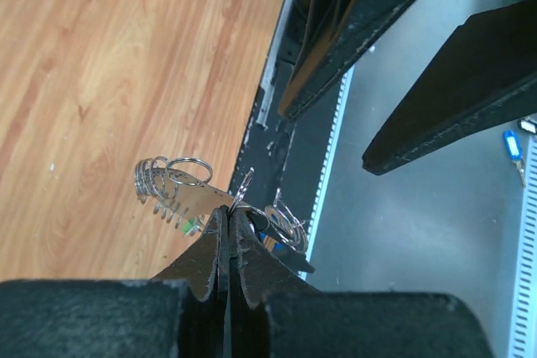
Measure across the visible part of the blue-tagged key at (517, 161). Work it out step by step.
Real span ~ 9.5 cm
Opposite edges: (509, 130), (524, 186)
Span in pixels = sqrt((524 - 509)**2 + (186 - 130)**2) = 58 px
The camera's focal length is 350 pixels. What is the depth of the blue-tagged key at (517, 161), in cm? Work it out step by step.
Depth = focal length * real span / span in pixels = 350 * 9.5 / 58 = 57.3 cm
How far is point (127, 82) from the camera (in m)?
0.44
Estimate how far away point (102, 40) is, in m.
0.45
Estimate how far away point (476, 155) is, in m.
0.55
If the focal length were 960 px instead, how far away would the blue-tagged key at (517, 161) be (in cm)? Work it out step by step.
Depth = focal length * real span / span in pixels = 960 * 9.5 / 58 = 157.2 cm
